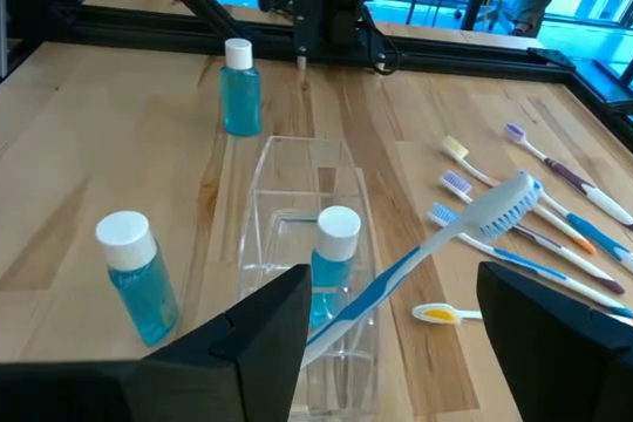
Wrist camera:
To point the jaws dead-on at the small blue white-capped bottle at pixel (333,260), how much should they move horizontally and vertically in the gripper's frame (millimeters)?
Left: 28 millimeters, down: 40 millimeters.

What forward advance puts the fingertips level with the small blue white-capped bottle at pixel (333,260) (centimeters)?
Around 8.3 centimeters.

